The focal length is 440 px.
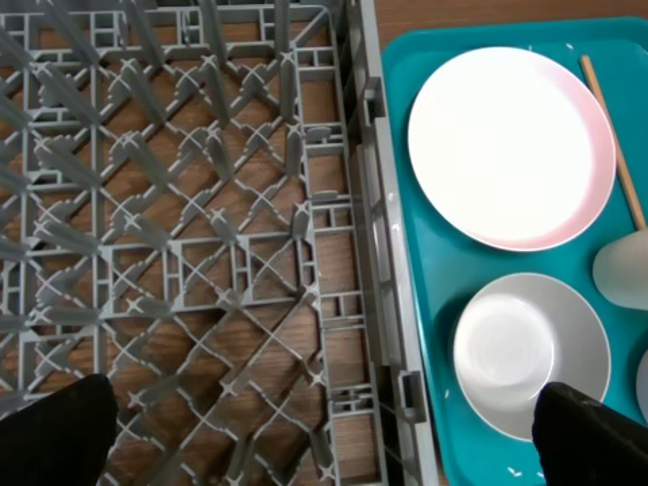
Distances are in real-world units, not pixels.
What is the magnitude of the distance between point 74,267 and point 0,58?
0.182 metres

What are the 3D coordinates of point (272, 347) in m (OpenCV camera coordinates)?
(-0.040, 0.080, 0.336)

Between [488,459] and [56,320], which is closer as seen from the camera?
[56,320]

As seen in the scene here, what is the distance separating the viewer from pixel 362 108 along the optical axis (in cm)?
30.7

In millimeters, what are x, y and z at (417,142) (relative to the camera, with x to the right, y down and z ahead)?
(80, -86, 374)

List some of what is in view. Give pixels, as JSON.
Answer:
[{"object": "teal tray", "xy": [400, 135]}]

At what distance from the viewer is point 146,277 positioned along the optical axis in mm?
337

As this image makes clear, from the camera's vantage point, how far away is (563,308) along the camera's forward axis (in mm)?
347

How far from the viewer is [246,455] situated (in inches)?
11.94

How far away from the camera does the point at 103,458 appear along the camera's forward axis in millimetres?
91

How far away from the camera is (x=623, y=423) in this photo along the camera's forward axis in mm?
72

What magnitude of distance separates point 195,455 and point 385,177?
23.9 centimetres

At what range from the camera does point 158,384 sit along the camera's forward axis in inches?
12.23

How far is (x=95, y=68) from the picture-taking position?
1.177 feet

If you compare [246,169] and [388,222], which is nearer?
[388,222]

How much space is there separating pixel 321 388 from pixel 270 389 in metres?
0.039

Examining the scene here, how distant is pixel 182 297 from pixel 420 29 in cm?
32.4

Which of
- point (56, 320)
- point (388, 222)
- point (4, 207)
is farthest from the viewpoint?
point (4, 207)
